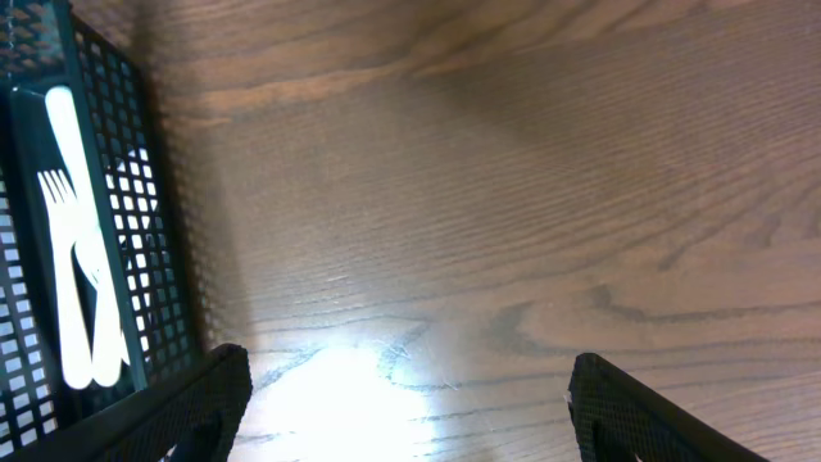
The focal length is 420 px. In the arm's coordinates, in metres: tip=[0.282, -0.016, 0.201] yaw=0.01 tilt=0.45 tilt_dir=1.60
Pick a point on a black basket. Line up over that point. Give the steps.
Black basket: pixel (41, 34)
Spot straight below the gripper: (410, 283)
Gap right in the picture ≈ -0.237 m
Gap up in the picture ≈ 0.163 m
Picture right, in the arm's axes = (cos(yaw), sin(yaw)) = (cos(0.01), sin(0.01)) = (1.000, 0.010)
Picture up, in the arm's axes = (-sin(yaw), cos(yaw)) = (-0.010, 1.000)
Move = gap right × picture right + gap up × picture up = -0.237 × (1.000, 0.010) + 0.163 × (-0.010, 1.000) = (-0.239, 0.161) m
Goal = tip + move = (0.282, -0.016) + (-0.239, 0.161) = (0.043, 0.145) m
Distance to move = √((-0.239)² + 0.161²) = 0.288 m
Lined up already (within 0.02 m)? 0.288 ≥ 0.02, so no
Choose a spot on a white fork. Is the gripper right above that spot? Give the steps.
White fork: pixel (58, 193)
Spot straight below the gripper: (410, 283)
Gap right in the picture ≈ -0.255 m
Gap up in the picture ≈ 0.066 m
Picture right, in the arm's axes = (cos(yaw), sin(yaw)) = (cos(0.01), sin(0.01)) = (1.000, 0.010)
Picture up, in the arm's axes = (-sin(yaw), cos(yaw)) = (-0.010, 1.000)
Move = gap right × picture right + gap up × picture up = -0.255 × (1.000, 0.010) + 0.066 × (-0.010, 1.000) = (-0.256, 0.063) m
Goal = tip + move = (0.282, -0.016) + (-0.256, 0.063) = (0.026, 0.047) m
Distance to move = √((-0.256)² + 0.063²) = 0.264 m
Lined up (within 0.02 m)? 0.264 ≥ 0.02, so no
